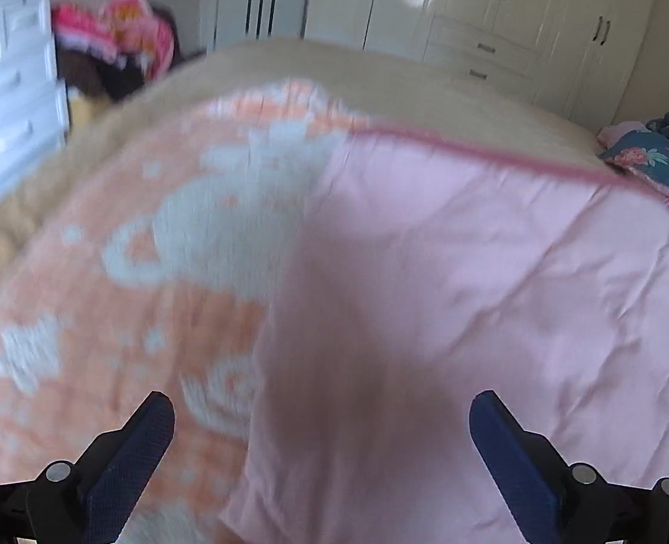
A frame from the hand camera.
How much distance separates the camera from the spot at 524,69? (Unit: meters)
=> 2.009 m
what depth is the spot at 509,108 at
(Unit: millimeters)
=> 1093 mm
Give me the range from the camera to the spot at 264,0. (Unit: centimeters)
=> 230.2 cm
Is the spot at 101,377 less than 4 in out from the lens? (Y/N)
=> N
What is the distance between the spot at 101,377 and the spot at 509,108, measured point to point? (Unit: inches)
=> 53.1 in
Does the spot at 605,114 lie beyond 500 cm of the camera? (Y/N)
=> N
